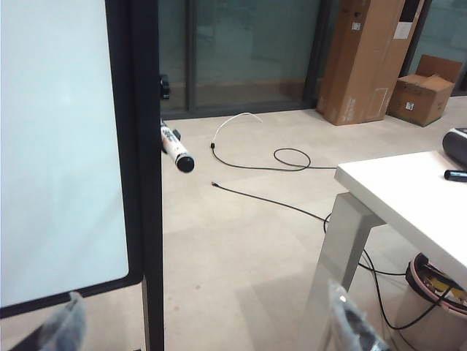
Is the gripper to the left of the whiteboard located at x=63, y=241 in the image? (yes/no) no
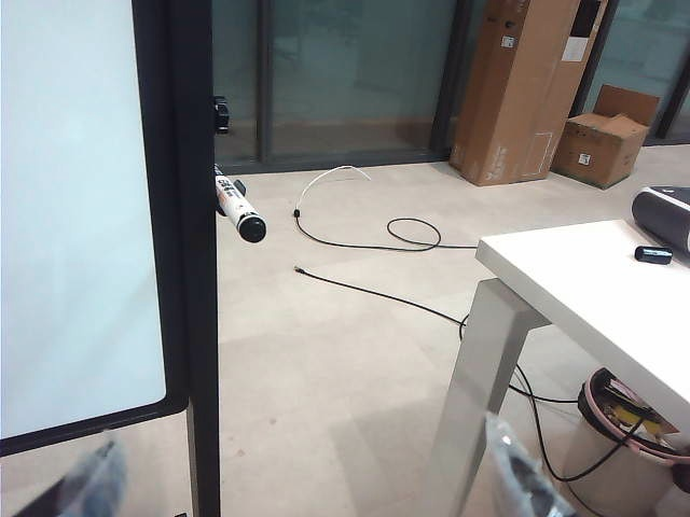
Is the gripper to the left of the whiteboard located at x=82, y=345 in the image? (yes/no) no
